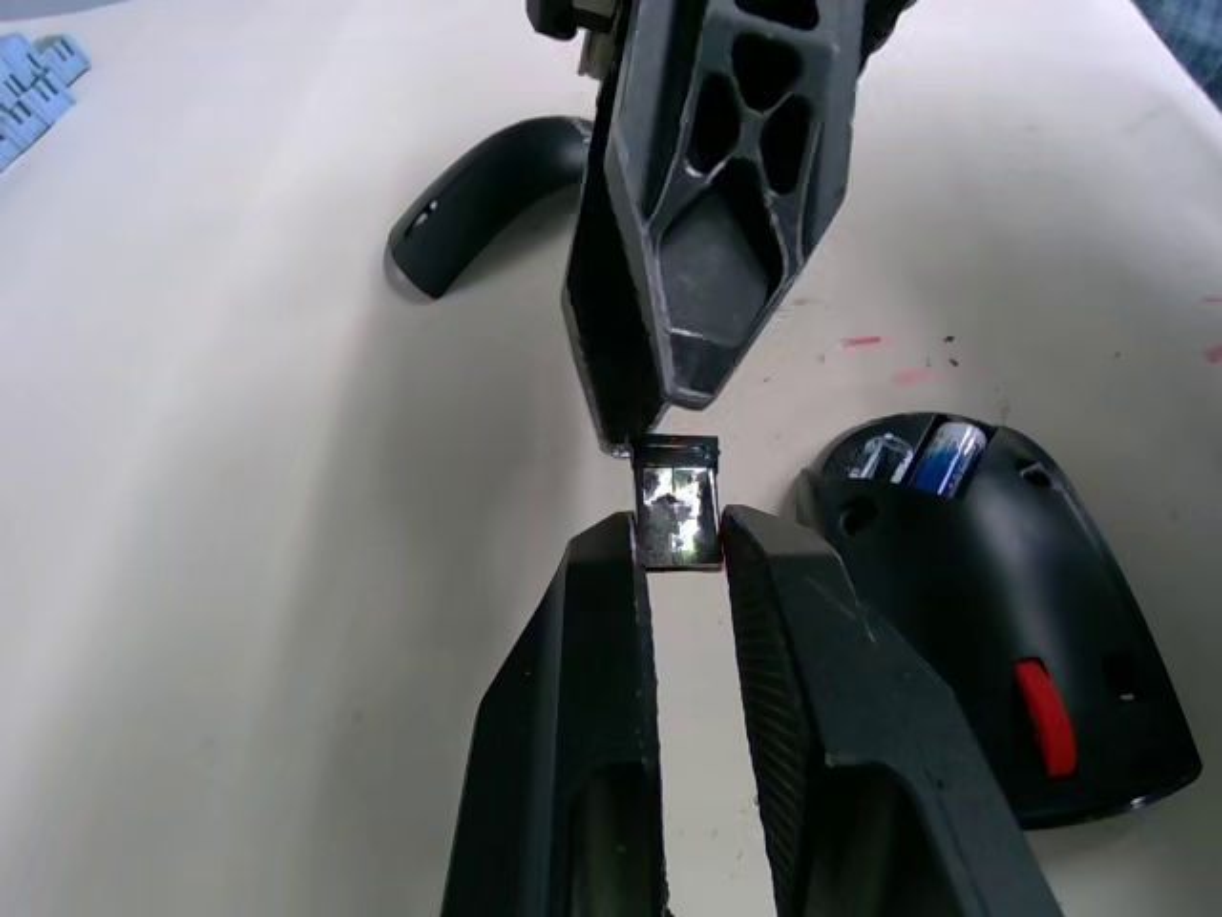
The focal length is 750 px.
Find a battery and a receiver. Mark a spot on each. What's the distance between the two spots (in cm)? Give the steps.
Battery: at (938, 459), depth ≈ 17.7 cm
Receiver: at (676, 501), depth ≈ 10.1 cm
Offset across the image ≈ 6.8 cm
Depth offset = 17.7 − 10.1 = 7.6 cm
Straight-line distance = √(offset across the image² + depth offset²) = √(6.8² + 7.6²) = 10.2 cm
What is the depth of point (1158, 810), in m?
0.152
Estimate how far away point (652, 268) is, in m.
0.084
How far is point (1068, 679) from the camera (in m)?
0.147
